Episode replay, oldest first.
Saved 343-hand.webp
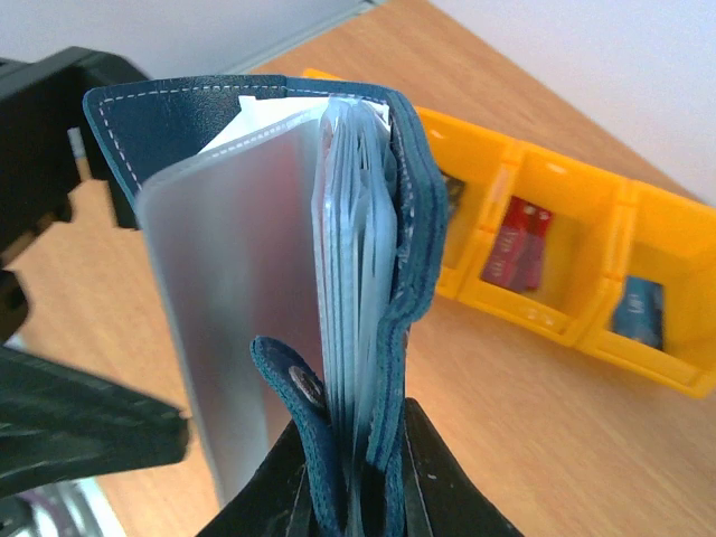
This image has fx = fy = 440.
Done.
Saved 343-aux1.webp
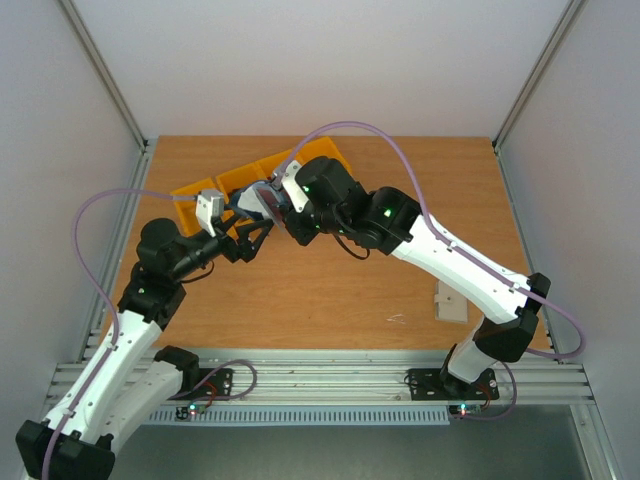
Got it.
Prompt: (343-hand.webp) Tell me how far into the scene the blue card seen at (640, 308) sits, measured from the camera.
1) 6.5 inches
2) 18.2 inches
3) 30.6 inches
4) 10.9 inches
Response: 2) 18.2 inches

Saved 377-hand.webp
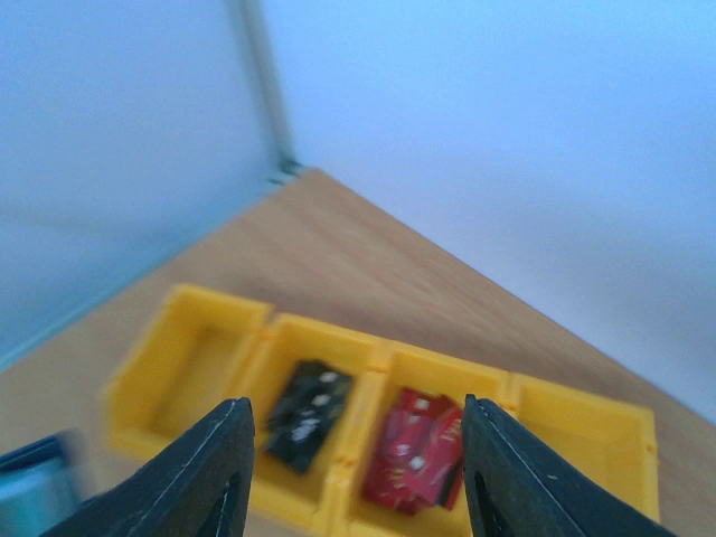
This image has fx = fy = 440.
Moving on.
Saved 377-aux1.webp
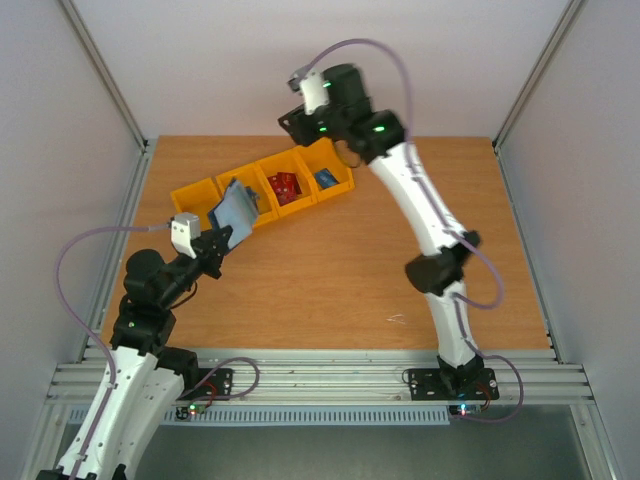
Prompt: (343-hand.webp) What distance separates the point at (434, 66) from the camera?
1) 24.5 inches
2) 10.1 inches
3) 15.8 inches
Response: 1) 24.5 inches

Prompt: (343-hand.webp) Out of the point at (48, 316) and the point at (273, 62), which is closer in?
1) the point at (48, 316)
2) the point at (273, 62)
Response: 1) the point at (48, 316)

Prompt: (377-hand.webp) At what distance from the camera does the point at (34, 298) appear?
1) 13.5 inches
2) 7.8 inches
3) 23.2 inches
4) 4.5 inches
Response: 3) 23.2 inches

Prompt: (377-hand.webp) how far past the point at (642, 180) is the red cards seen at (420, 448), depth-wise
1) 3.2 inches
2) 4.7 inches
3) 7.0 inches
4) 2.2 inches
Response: 1) 3.2 inches

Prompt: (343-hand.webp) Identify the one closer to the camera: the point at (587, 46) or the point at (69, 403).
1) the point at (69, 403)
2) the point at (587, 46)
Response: 1) the point at (69, 403)

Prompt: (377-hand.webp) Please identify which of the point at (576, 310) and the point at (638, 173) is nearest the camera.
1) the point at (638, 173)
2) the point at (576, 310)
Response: 1) the point at (638, 173)

